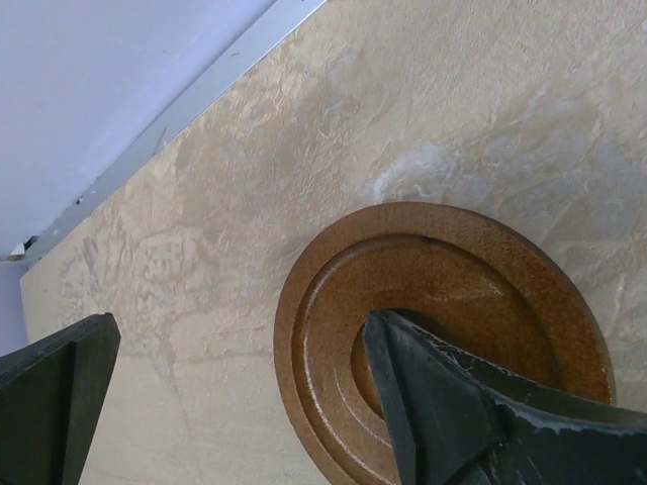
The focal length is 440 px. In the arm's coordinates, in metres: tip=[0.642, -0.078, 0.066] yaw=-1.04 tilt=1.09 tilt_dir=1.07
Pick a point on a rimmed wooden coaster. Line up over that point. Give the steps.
Rimmed wooden coaster: at (425, 258)
Spot straight below the gripper: (297, 313)
Offset right in the image ≈ 0.051 m
Offset up in the image ≈ 0.022 m
Image right, in the arm's axes = (cos(yaw), sin(yaw)) = (cos(-1.04), sin(-1.04)) = (0.506, -0.862)
Image up, in the arm's axes = (-sin(yaw), cos(yaw)) = (0.862, 0.506)
Move = offset right * image right + offset up * image up = 0.051 * (0.506, -0.862) + 0.022 * (0.862, 0.506) = (0.045, -0.033) m
New position = tip + move = (0.642, -0.078) + (0.045, -0.033) = (0.687, -0.111) m
Distance to move = sqrt(0.045^2 + (-0.033)^2) = 0.056 m
Lined up before the move (within 0.02 m)? 0.056 >= 0.02, so no
